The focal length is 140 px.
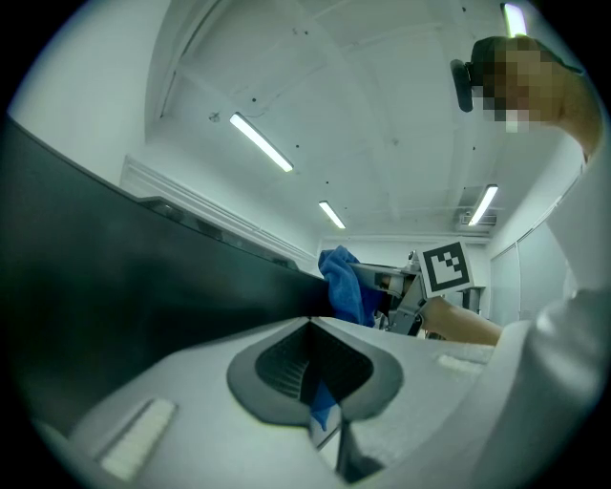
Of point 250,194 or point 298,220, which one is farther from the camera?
point 298,220

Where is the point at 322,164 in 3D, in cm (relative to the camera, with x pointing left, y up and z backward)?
(-28.6, 159.2, -262.2)

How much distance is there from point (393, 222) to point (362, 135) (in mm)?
2577

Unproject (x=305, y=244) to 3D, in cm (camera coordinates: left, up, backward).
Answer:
(8.2, 3.7, -438.7)

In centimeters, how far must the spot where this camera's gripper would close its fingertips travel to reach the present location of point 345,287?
9.8

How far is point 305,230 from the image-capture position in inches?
173.32

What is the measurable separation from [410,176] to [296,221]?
304.4 centimetres

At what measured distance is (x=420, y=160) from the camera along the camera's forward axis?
1.876 meters

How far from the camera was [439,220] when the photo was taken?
285.6 centimetres

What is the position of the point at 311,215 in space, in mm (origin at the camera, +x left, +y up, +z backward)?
(-120, 900, -4273)

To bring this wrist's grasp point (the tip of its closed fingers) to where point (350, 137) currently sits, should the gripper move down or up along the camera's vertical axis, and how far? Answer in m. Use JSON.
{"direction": "up", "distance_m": 1.792}

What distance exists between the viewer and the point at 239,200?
286.5 cm

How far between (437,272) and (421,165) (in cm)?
295.6

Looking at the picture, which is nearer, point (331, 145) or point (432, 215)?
point (331, 145)

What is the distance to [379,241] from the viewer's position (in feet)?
12.134

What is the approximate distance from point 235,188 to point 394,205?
365.4 cm

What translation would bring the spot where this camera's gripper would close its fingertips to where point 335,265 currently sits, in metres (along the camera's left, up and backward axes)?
(-0.037, 0.021, -0.120)

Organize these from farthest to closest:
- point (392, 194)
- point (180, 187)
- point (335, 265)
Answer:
point (392, 194) → point (180, 187) → point (335, 265)

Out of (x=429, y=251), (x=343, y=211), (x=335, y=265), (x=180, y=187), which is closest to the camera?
(x=429, y=251)

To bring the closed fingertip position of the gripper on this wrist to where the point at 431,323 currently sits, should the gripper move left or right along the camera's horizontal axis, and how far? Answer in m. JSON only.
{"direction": "right", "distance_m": 0.166}

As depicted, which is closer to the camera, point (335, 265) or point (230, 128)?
point (335, 265)

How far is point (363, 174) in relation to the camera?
8.478ft

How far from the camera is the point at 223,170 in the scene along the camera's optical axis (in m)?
2.544

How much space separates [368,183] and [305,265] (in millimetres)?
2969

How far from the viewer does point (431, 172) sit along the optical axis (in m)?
1.974

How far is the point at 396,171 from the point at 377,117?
1.082m

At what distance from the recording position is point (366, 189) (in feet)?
9.583
